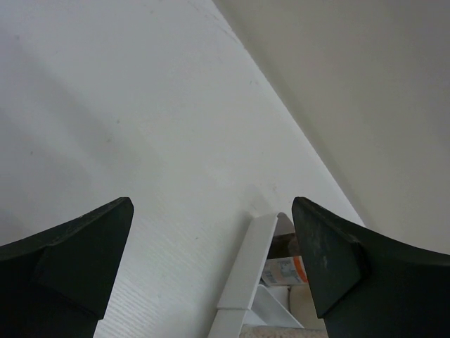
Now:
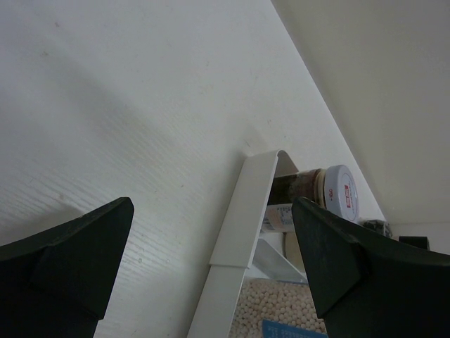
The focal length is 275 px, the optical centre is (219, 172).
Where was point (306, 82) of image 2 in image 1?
[309, 155]
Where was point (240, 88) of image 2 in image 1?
[248, 161]
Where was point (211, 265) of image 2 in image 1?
[218, 309]
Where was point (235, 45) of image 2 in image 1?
[245, 127]
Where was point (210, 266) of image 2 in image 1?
[217, 310]
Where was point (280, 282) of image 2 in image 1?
[278, 328]
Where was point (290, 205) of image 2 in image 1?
[288, 258]
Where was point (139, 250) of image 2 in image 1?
[158, 287]
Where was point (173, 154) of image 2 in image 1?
[190, 212]
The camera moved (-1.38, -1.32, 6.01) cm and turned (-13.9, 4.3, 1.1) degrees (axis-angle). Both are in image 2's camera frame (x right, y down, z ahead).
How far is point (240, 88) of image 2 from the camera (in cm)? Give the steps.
Same point in image 1: (248, 161)
Lens distortion: small
Corrected for the turn = (248, 161) rotated by (13.9, -4.3, -1.1) degrees = (227, 92)
Shift in x = 227 - 240 = -13 px
Pixels from centre = 227 - 219 = 8 px
Depth = (focal length * move right - pixels from centre * move ahead) / shift = (275 * (-1.38) - 8 * 6.01) / (-13) = (-379.5 - 48.08) / (-13) = -427.58 / (-13) = 32.9 cm
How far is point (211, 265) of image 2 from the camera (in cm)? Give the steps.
Same point in image 1: (218, 309)
Lens distortion: small
Corrected for the turn = (218, 309) rotated by (13.9, -4.3, -1.1) degrees = (200, 234)
Shift in y = 234 - 265 = -31 px
Pixels from centre = 234 - 172 = 62 px
Depth = (focal length * move down - pixels from centre * move ahead) / shift = (275 * (-1.32) - 62 * 6.01) / (-31) = (-363 - 372.62) / (-31) = -735.62 / (-31) = 23.7 cm
